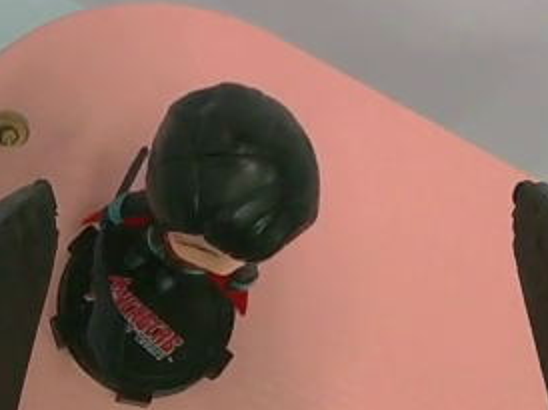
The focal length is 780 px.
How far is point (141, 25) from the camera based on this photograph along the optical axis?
0.931 ft

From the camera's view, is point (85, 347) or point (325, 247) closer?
point (85, 347)

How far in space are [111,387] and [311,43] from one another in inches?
19.28

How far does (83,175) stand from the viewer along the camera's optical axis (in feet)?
0.825

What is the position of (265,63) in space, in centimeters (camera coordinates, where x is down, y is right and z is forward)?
(-5.6, -0.4, 30.4)

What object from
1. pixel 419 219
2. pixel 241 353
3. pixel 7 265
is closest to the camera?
pixel 7 265

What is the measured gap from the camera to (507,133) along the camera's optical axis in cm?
70.6

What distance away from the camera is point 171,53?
0.285 m

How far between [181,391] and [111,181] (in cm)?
6.9

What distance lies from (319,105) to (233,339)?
10.3cm

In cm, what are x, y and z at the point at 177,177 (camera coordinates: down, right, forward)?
(-0.7, -2.2, 17.7)

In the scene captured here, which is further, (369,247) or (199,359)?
(369,247)

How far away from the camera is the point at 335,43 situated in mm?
665

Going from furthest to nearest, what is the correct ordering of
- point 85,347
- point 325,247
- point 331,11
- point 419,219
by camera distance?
1. point 331,11
2. point 419,219
3. point 325,247
4. point 85,347

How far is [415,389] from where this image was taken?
0.278 m

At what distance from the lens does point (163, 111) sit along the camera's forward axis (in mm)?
275

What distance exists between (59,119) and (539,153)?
562 millimetres

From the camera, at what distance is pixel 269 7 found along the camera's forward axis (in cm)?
65.0

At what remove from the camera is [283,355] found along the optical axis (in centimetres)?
26.0

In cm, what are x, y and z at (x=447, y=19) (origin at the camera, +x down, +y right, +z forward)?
(-14.9, 13.9, 61.1)

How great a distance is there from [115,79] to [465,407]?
0.553 feet

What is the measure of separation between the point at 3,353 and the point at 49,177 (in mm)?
127
